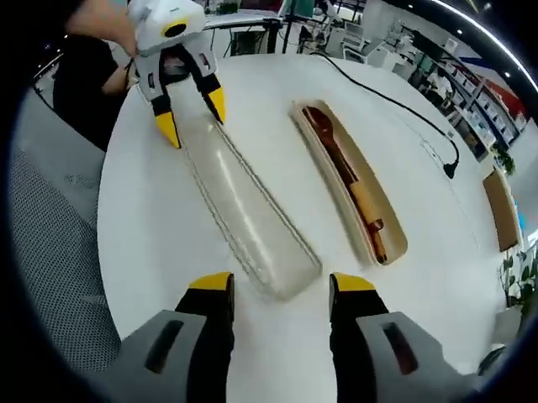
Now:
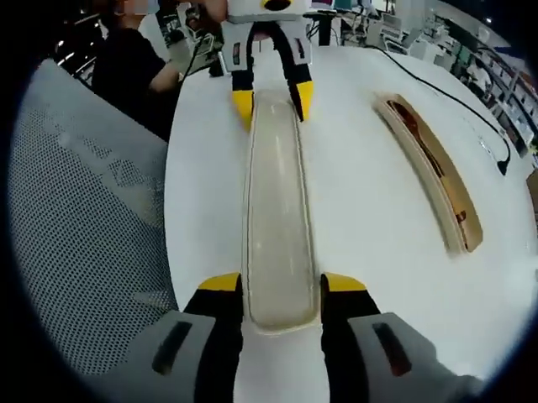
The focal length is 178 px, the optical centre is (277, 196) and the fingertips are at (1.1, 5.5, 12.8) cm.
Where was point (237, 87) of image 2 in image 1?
[158, 112]
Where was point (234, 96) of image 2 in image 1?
[157, 120]
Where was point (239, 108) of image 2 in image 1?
[163, 130]
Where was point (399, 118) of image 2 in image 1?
[310, 124]
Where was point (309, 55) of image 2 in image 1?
[215, 66]
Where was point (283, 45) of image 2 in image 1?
[190, 62]
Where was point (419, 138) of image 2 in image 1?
[332, 144]
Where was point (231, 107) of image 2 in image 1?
[156, 130]
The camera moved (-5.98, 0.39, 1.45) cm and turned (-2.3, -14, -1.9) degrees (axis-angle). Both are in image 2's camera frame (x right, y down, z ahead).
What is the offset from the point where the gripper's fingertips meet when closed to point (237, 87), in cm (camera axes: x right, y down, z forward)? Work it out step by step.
Match in image 1: (158, 112)
Lens distortion: too large to triangulate
Estimated depth ~ 14.8 cm
Right of the camera ~ -3.9 cm
Down from the camera ~ -10.7 cm
From the fingertips = (right, down, depth) - fingertips = (-3.9, -10.7, 14.8) - (1.1, 5.5, 12.8) = (-5.0, -16.2, 2.0) cm
Between the fingers? no
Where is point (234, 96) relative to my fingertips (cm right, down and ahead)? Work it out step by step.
Match in image 1: (157, 120)
Lens distortion: too large to triangulate
Estimated depth ~ 15.2 cm
Right of the camera ~ -4.3 cm
Down from the camera ~ -9.9 cm
From the fingertips = (right, down, depth) - fingertips = (-4.3, -9.9, 15.2) - (1.1, 5.5, 12.8) = (-5.4, -15.4, 2.4) cm
Between the fingers? no
